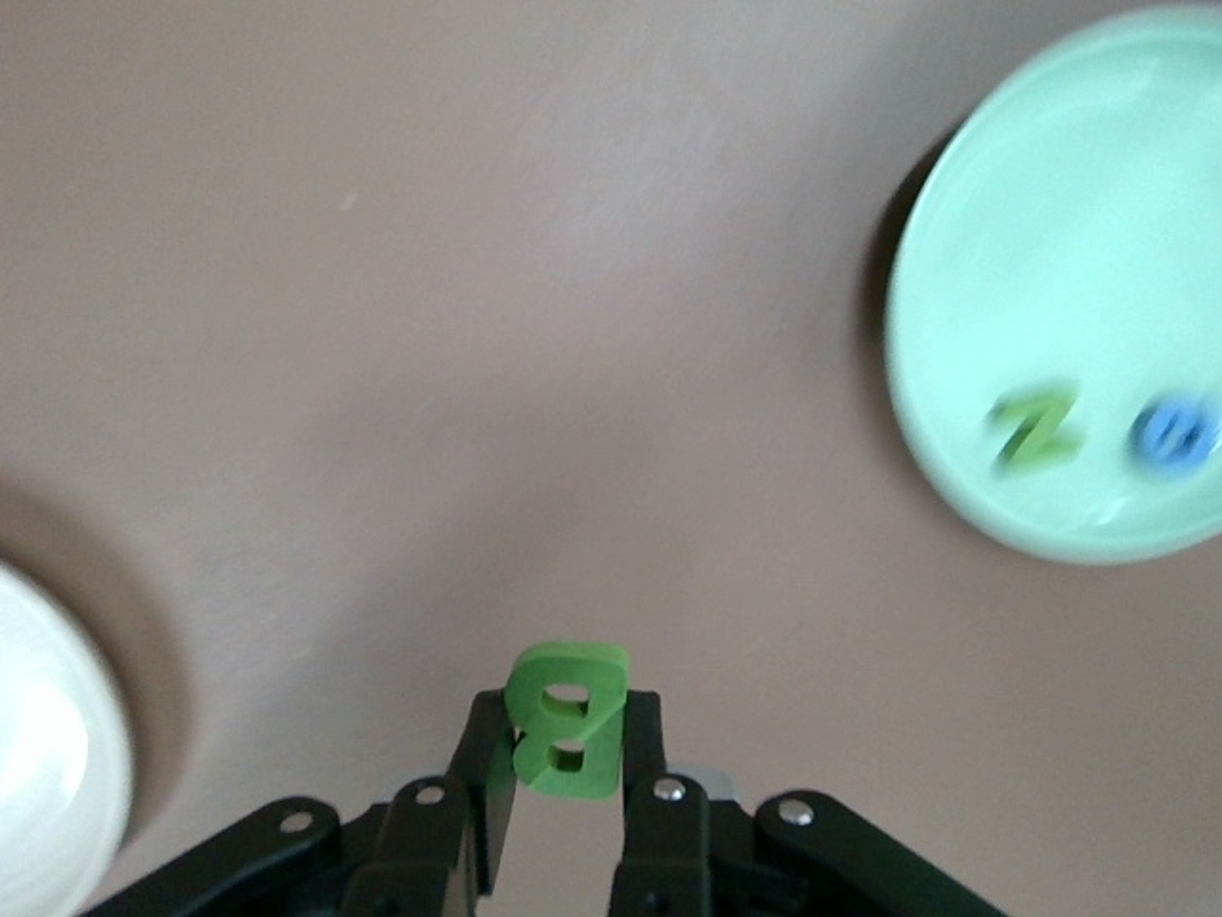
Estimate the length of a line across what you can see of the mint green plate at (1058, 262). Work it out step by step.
Actual size ≈ 19.3 cm
Edges: (1053, 46), (1053, 558)
Size in the image = 558 - 46 = 512 px
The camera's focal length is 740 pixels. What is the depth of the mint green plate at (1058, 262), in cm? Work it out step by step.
Depth = focal length · actual size / size in the image = 740 · 19.3 / 512 = 27.9 cm
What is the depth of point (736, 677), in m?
0.327
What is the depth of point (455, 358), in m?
0.292
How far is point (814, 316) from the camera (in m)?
0.297
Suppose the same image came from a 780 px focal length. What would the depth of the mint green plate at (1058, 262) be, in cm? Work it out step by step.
Depth = focal length · actual size / size in the image = 780 · 19.3 / 512 = 29.4 cm
